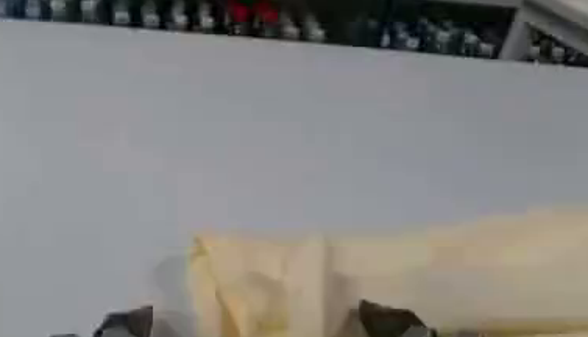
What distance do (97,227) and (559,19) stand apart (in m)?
1.116

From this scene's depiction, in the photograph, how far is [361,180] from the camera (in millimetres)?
370

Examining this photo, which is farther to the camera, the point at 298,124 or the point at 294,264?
the point at 298,124

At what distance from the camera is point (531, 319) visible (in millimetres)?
281

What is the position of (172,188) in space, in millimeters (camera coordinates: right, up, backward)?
(-77, -12, -318)

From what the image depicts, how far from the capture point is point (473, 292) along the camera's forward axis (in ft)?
0.950

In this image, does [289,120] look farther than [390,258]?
Yes

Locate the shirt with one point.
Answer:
(478, 272)

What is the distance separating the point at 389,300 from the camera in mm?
272

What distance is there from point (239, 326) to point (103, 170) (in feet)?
0.484

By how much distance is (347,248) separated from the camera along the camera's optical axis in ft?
0.980

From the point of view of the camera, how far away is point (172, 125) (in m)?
0.385

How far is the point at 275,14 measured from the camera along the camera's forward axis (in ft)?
4.435

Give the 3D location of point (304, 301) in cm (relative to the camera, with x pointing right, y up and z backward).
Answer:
(0.5, -6.6, -25.6)

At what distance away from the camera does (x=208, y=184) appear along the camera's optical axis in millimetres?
329

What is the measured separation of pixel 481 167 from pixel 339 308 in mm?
213

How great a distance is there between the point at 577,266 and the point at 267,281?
0.194m

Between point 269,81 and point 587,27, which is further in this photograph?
point 587,27
